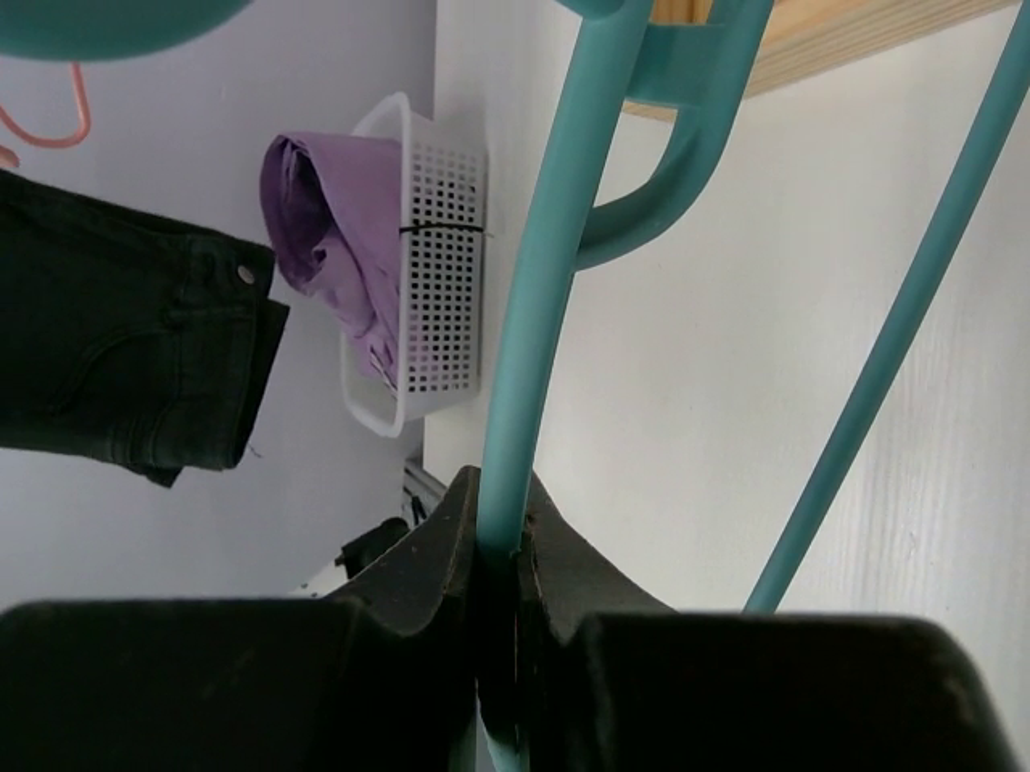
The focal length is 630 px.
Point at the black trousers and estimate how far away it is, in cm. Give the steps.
Position in the image: (140, 325)
Opposite edges: (90, 457), (151, 215)
Size in pixels = sqrt((151 - 90)^2 + (457 - 215)^2) = 250 px
True size ≈ 17.4 cm
Depth = focal length * true size / size in pixels = 630 * 17.4 / 250 = 43.8 cm
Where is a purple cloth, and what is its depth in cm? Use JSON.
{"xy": [330, 188], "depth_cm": 56.1}
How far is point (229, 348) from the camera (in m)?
0.455
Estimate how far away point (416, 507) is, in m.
0.916
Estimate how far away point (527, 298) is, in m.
0.088
